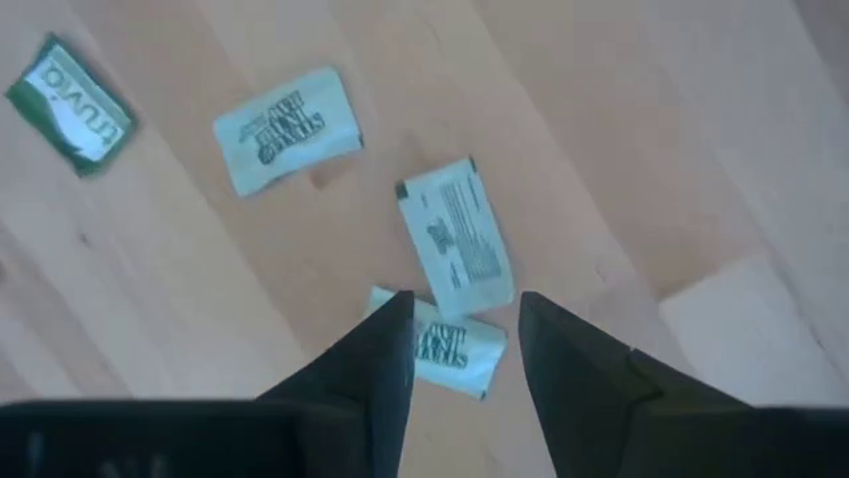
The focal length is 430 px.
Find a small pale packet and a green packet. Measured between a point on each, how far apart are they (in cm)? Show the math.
Small pale packet: pixel (293, 128), depth ≈ 17.7 cm
Green packet: pixel (66, 104), depth ≈ 18.9 cm
Difference across the image ≈ 10.7 cm
Depth difference = 18.9 - 17.7 = 1.2 cm
Distance = √(difference across the image² + depth difference²) = √(10.7² + 1.2²) = 10.8 cm
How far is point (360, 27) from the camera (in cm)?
16.8
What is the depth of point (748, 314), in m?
0.159
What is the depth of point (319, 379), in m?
0.060
